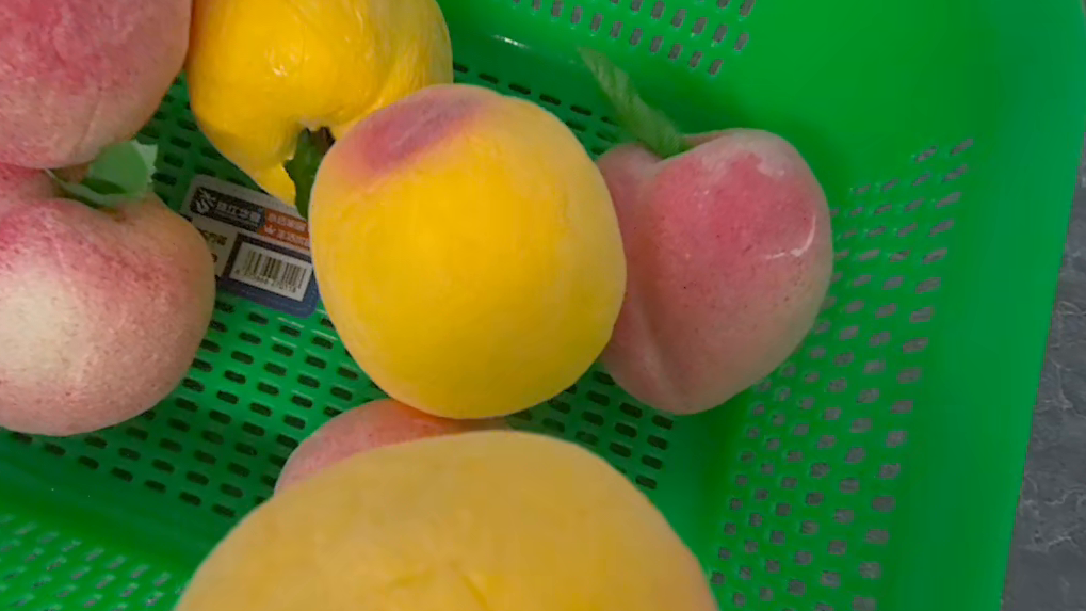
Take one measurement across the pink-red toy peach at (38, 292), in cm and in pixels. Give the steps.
Real size ~ 5.7 cm
Edges: (3, 425), (64, 195)
Size in the image = sqrt((64 - 3)**2 + (425 - 195)**2) = 238 px
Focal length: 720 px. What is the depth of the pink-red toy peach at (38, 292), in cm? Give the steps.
Depth = focal length * real size / size in the image = 720 * 5.7 / 238 = 17.2 cm
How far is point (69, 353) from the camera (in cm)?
17.7
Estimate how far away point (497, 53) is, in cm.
26.2
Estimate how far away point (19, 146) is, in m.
0.17
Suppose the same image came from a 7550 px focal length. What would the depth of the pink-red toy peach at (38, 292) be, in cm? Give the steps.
Depth = focal length * real size / size in the image = 7550 * 5.7 / 238 = 180.8 cm
